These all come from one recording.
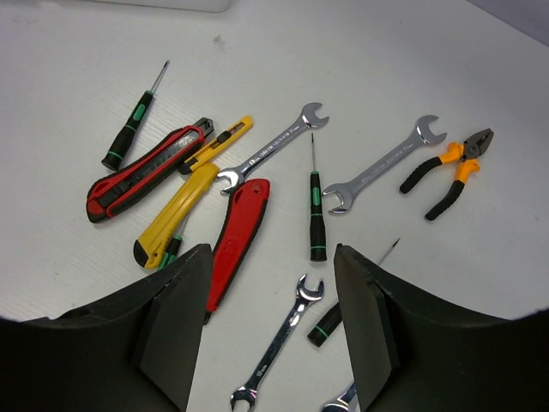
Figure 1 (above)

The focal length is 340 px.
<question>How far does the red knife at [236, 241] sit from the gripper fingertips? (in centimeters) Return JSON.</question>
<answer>{"result_cm": 18.7}</answer>
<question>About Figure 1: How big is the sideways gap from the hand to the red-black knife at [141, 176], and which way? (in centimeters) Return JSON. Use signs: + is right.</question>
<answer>{"right_cm": -13.4}</answer>
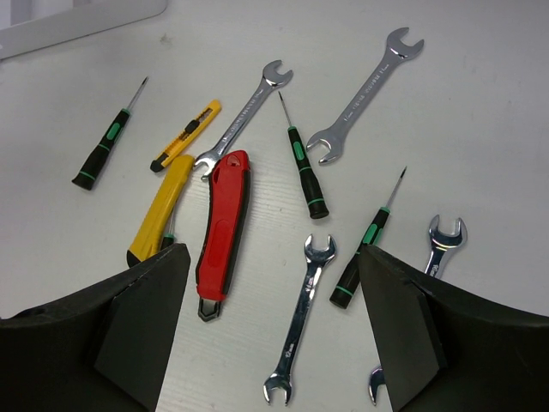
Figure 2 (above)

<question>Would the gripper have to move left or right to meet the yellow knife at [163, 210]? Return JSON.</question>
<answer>{"result": "left"}</answer>
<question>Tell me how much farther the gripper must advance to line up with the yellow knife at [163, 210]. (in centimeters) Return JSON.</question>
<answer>{"result_cm": 12.6}</answer>
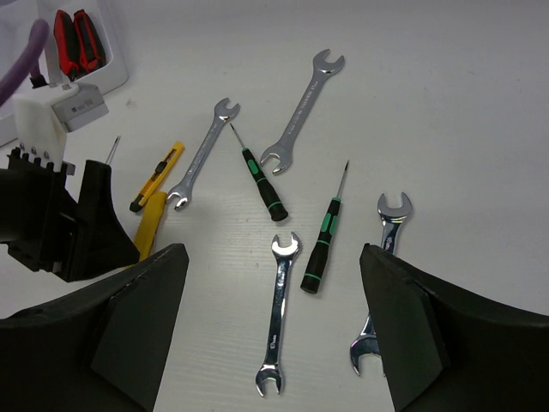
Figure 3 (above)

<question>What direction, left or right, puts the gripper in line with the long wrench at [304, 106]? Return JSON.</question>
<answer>{"result": "right"}</answer>
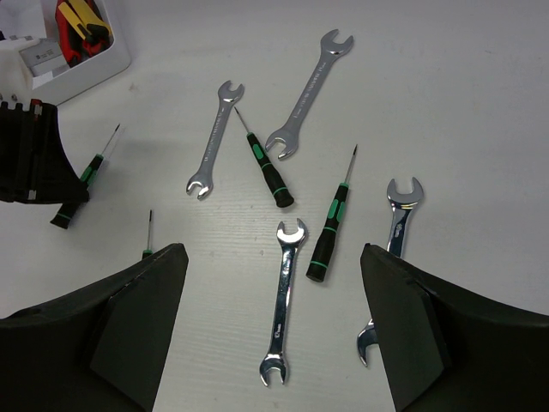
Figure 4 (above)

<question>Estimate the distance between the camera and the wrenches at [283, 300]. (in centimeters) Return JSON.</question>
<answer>{"result_cm": 30.5}</answer>
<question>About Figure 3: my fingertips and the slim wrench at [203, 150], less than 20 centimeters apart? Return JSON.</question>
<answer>{"result": false}</answer>
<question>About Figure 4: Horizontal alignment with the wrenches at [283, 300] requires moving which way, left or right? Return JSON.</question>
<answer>{"result": "right"}</answer>
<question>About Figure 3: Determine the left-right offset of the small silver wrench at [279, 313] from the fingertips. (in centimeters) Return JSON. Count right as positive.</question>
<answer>{"right_cm": 0.7}</answer>
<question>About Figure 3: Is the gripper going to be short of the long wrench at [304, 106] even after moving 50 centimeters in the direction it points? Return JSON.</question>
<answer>{"result": false}</answer>
